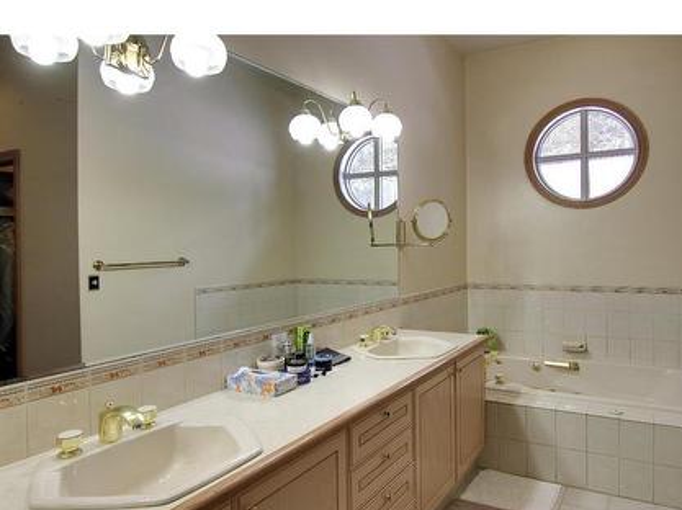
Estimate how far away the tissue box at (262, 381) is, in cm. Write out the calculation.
Endpoints: (226, 377), (296, 387)
Physical size: about 24.2 cm
Size in the image = sqrt((296 - 226)^2 + (387 - 377)^2) = 71 px
Focal length: about 480 px
Distance from the camera = focal length * physical size / size in the image = 480 * 24.2 / 71 = 163.6 cm
